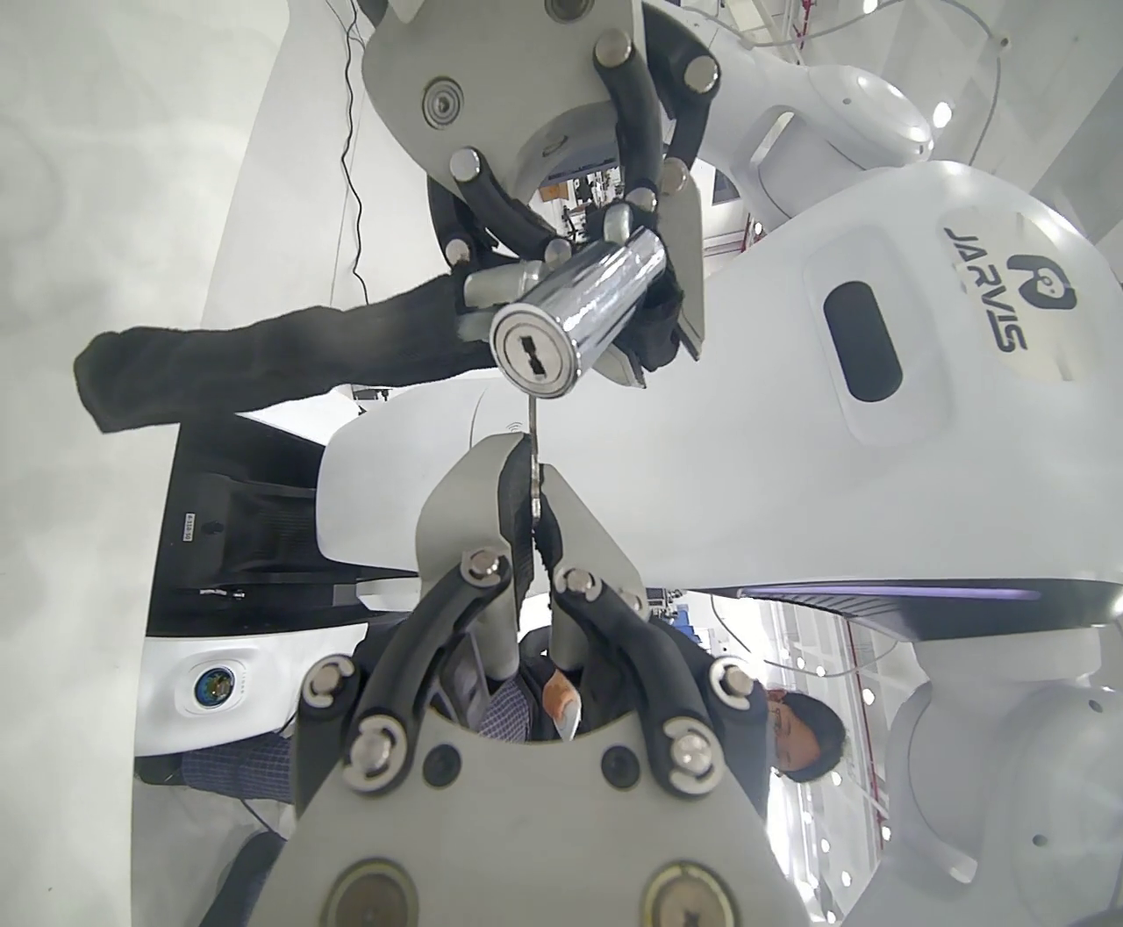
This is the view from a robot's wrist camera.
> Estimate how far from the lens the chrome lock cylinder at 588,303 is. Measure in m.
About 0.077m from the camera.
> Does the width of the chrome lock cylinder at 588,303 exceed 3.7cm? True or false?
false
